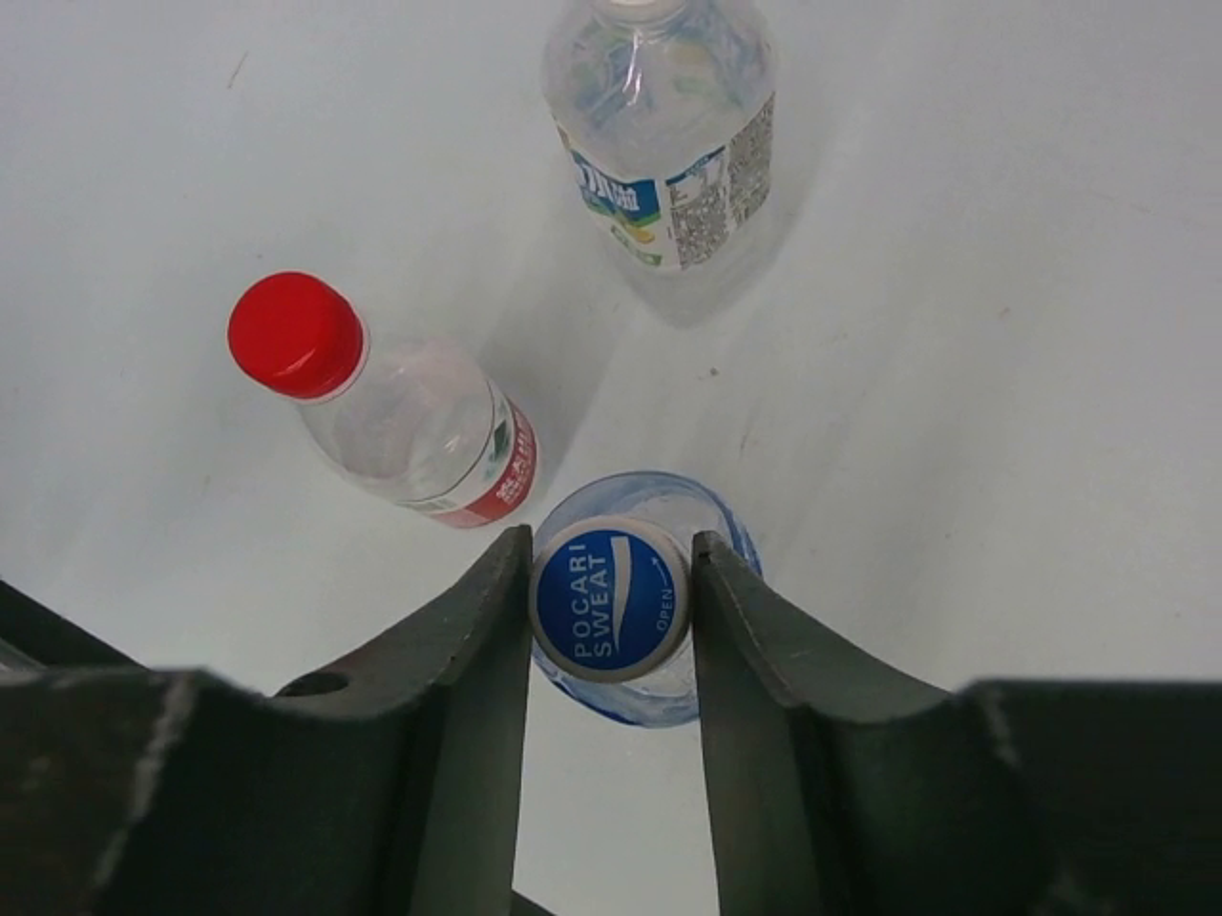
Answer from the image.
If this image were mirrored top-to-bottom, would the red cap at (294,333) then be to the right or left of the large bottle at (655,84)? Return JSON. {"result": "left"}
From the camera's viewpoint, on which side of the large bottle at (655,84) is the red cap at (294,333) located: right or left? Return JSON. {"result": "left"}
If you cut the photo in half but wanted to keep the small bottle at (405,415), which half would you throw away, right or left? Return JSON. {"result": "right"}
